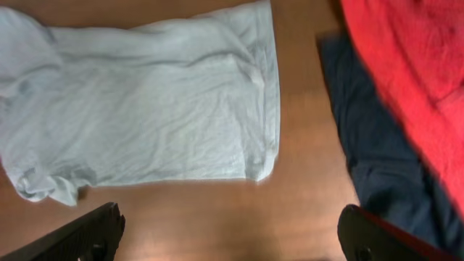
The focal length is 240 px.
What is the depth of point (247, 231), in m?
0.44
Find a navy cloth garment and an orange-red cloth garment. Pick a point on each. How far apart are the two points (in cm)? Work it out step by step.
Navy cloth garment: at (400, 192), depth ≈ 36.5 cm
Orange-red cloth garment: at (407, 32), depth ≈ 34.9 cm
Difference across the image ≈ 24.5 cm
Depth difference = 36.5 - 34.9 = 1.6 cm
Distance = √(difference across the image² + depth difference²) = √(24.5² + 1.6²) = 24.6 cm
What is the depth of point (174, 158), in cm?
46.9
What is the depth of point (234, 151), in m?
0.45
